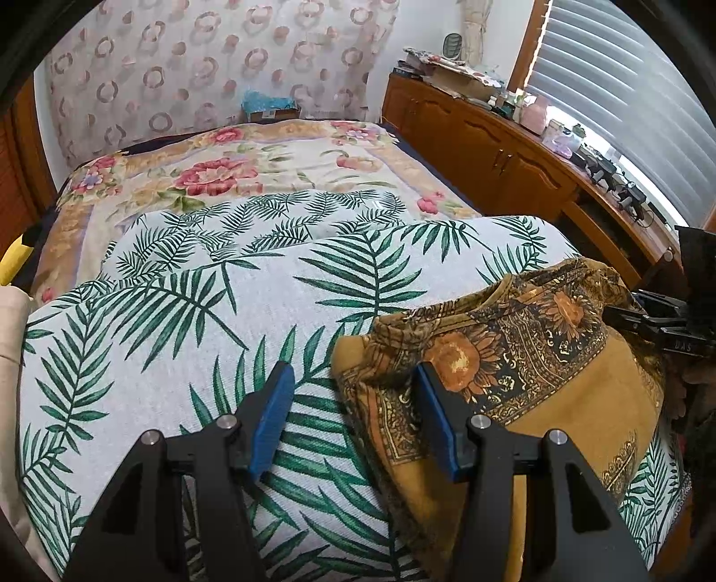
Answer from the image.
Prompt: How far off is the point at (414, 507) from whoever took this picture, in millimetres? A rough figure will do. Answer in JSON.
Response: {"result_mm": 83}

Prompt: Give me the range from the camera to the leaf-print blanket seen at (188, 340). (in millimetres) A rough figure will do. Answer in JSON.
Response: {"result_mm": 125}

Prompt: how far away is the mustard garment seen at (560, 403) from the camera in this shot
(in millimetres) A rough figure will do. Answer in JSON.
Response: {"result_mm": 112}

